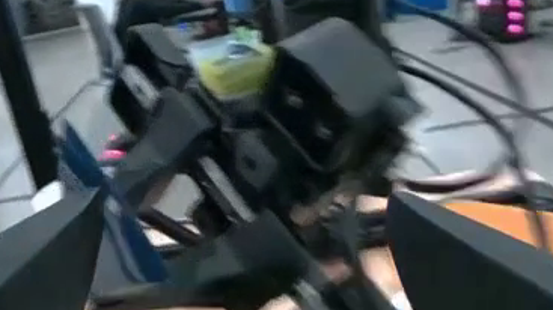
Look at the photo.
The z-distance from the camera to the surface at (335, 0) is 26.9 centimetres.
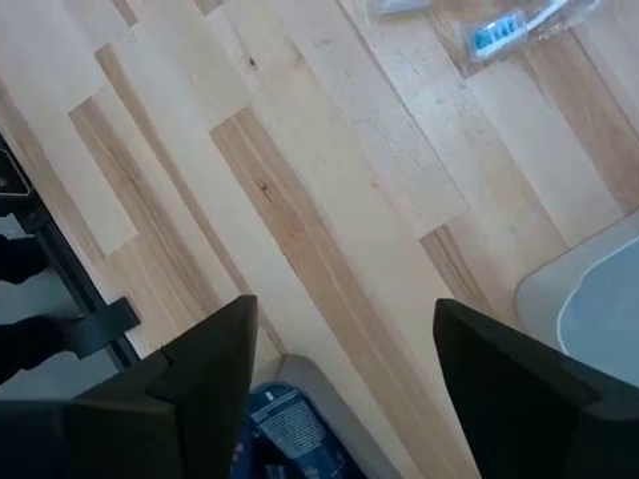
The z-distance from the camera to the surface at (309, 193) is 31.9 centimetres.
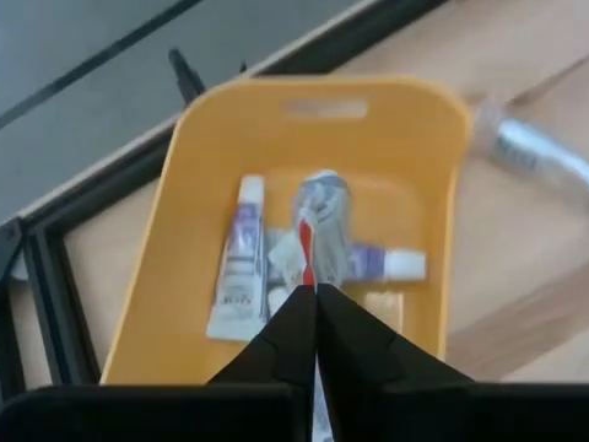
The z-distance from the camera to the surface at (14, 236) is 28.7 centimetres.
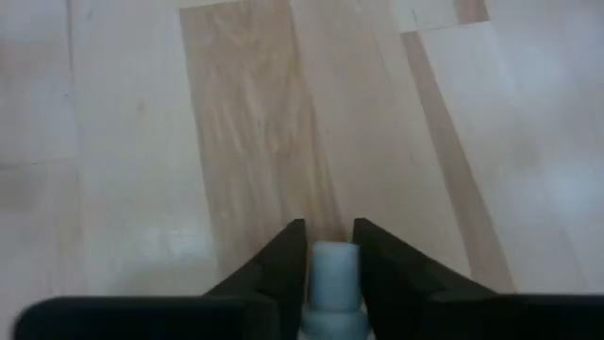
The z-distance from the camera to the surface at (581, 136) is 11.7 centimetres.
